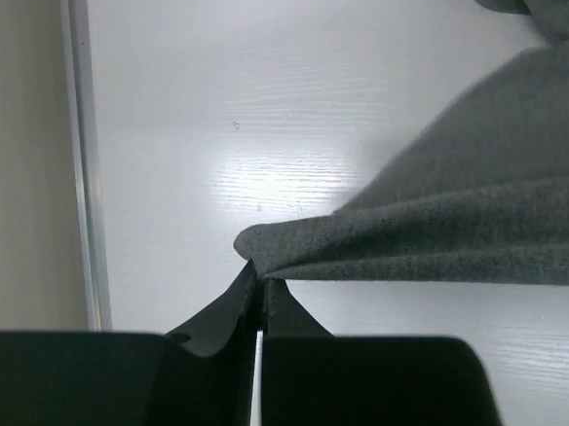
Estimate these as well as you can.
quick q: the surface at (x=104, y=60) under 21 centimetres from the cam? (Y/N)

N.

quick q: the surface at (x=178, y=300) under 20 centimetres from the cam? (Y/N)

N.

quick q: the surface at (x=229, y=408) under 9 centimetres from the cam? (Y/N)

Y.

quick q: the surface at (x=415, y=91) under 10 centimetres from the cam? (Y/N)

N.

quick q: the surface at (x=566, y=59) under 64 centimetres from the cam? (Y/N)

Y.

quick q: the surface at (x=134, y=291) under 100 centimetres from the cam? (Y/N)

Y.

